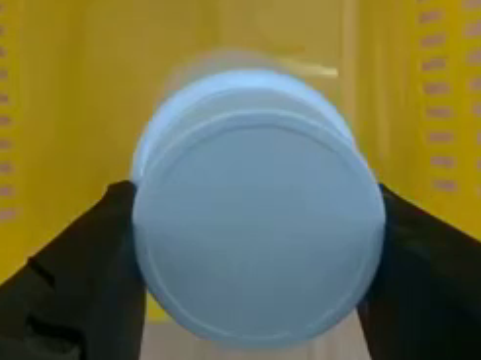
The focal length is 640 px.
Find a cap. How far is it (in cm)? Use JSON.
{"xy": [261, 233], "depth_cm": 8.3}
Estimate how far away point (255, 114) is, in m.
0.082
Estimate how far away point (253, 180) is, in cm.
8.3
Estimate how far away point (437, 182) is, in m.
0.180
